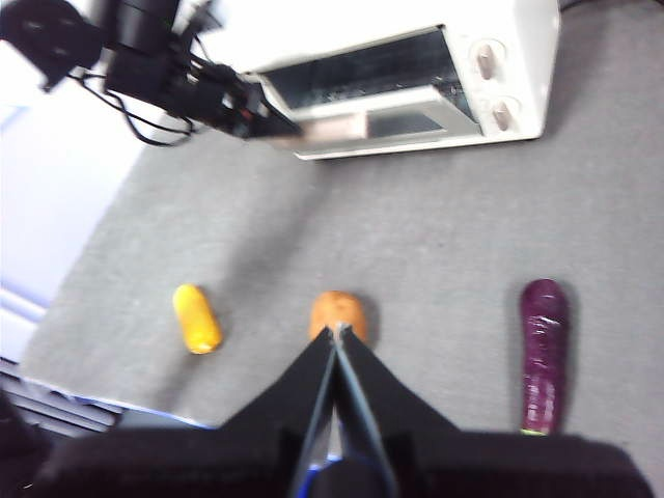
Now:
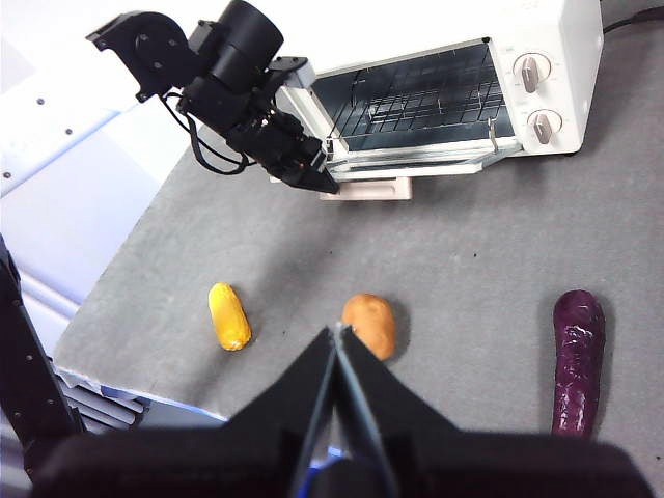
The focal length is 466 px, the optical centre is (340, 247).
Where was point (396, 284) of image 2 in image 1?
[365, 279]
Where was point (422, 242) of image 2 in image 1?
[389, 234]
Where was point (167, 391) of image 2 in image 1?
[138, 398]
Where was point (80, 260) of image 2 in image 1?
[42, 262]
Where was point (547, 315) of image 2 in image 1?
[513, 305]
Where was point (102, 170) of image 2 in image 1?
[58, 167]
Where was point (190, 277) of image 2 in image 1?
[155, 279]
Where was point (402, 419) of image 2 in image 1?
on the gripper
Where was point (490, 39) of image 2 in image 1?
[444, 26]
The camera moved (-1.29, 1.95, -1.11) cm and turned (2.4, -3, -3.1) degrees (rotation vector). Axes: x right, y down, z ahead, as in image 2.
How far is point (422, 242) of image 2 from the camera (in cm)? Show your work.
Match in image 1: (389, 234)
Lens distortion: small
Corrected for the turn = (389, 234) rotated by (-2.4, 3, 3.1) degrees = (414, 257)
Disparity in y = 257 − 242 = 15 px
Pixels from centre = 257 − 247 = 10 px
Depth = (focal length × move down − pixels from centre × move ahead) ÷ disparity = (466 × 1.95 − 10 × (-1.11)) ÷ 15 = (908.7 − (-11.1)) ÷ 15 = 919.8 ÷ 15 = 61.3 cm
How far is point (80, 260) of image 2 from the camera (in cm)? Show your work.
Match in image 1: (42, 262)
Lens distortion: small
Corrected for the turn = (42, 262) rotated by (-2.4, 3, 3.1) degrees = (74, 266)
Disparity in x = 74 − 80 = -6 px, too small to triangulate
Depth ≈ 157.3 cm
